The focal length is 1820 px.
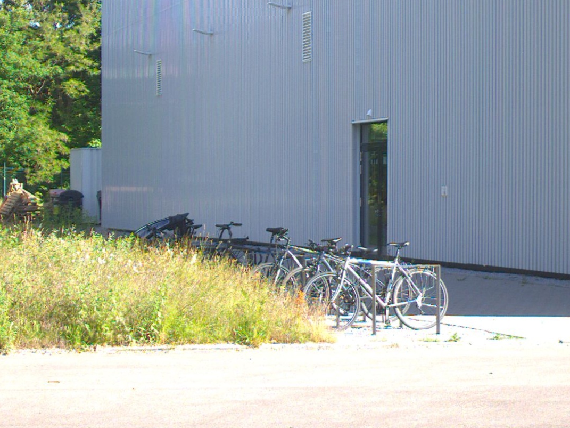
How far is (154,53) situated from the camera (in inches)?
2454

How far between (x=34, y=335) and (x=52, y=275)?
1.28 meters

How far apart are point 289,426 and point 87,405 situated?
1683 mm

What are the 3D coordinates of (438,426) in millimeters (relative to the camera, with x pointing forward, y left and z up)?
(11338, -953, -1314)

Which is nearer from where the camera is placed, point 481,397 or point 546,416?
point 546,416

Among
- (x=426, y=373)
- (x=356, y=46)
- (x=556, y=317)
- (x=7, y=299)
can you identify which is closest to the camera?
(x=426, y=373)

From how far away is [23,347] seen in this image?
17.2 m

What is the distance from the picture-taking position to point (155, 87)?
6216cm

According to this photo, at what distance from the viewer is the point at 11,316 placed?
57.3 feet

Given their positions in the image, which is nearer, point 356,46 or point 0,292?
point 0,292

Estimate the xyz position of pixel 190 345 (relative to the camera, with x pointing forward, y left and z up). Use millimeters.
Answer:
(17741, 916, -1271)

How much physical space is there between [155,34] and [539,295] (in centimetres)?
3726

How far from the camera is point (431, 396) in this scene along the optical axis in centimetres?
1288

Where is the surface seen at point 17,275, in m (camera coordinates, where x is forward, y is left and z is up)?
(18.78, 2.75, -0.63)

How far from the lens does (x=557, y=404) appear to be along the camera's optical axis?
12468mm

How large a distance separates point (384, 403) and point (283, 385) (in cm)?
129

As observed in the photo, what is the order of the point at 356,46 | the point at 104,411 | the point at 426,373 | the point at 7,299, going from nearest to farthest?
the point at 104,411
the point at 426,373
the point at 7,299
the point at 356,46

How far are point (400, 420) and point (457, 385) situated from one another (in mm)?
2060

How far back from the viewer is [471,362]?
16128 mm

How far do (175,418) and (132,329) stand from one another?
6.32 m

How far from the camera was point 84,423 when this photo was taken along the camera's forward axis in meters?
11.5

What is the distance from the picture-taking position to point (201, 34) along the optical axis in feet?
183

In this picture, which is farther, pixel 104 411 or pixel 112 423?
pixel 104 411
